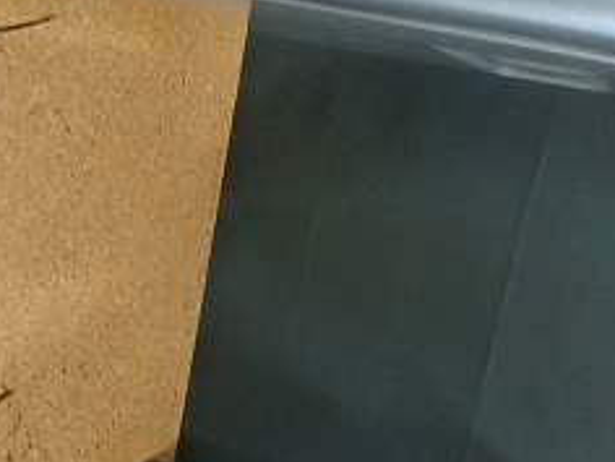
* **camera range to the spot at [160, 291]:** 47.9 centimeters
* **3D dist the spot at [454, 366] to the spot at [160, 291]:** 18.4 centimeters
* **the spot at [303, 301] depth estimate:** 51.5 centimeters
